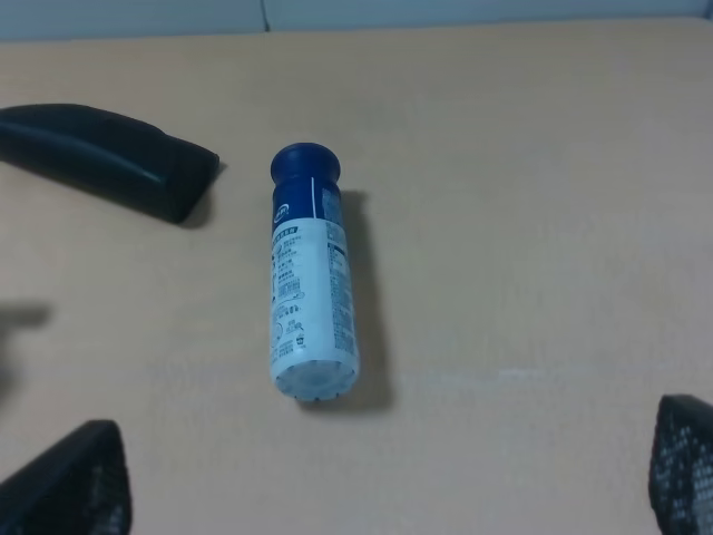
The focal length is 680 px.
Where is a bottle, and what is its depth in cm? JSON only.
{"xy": [312, 287], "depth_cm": 38.7}
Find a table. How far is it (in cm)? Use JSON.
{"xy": [534, 167], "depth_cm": 54.6}
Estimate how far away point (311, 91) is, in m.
0.622
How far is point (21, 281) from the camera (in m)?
0.482
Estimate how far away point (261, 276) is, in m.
0.480
